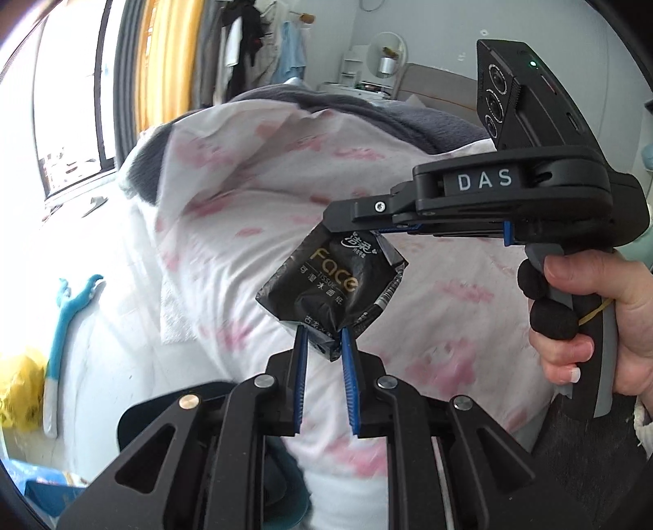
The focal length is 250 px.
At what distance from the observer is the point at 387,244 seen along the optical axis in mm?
138

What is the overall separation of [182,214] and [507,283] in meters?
0.459

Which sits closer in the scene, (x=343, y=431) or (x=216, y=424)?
(x=216, y=424)

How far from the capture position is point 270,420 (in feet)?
0.221

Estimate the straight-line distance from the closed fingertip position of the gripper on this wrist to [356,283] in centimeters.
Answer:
3.3

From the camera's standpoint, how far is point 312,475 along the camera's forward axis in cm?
19.5

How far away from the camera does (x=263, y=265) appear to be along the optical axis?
243mm

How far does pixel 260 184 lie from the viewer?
1.108 feet

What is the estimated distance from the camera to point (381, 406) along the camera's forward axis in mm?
75

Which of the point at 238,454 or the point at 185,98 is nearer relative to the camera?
the point at 238,454

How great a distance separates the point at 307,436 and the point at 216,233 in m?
0.241

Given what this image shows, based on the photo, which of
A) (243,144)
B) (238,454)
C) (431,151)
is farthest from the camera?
(431,151)

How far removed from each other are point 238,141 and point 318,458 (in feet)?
1.165

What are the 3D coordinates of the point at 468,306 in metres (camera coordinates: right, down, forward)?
(0.143, 0.036, 0.220)

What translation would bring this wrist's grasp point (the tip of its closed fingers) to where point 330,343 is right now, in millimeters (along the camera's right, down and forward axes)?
(4, 4, 0)

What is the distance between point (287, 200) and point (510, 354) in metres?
0.337

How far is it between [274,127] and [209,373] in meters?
0.571

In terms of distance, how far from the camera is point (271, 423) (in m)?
0.067

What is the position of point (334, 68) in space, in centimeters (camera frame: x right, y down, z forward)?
(9.9, -210.3, 199.3)

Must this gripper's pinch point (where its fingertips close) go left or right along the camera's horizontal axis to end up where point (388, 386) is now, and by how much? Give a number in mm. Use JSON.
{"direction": "right", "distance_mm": 23}

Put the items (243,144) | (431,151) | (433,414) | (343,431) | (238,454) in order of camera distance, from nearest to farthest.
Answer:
1. (238,454)
2. (433,414)
3. (343,431)
4. (243,144)
5. (431,151)

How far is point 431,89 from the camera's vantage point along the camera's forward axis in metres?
1.527

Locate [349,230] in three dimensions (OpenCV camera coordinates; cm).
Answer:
(1.4, -2.1, 13.2)

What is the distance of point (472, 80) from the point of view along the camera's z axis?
1.326 m

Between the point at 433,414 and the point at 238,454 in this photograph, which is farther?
the point at 433,414

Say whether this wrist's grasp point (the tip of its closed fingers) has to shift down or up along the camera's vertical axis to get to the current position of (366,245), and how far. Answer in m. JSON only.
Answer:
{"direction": "up", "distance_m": 0.048}

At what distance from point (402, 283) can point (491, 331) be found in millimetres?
102
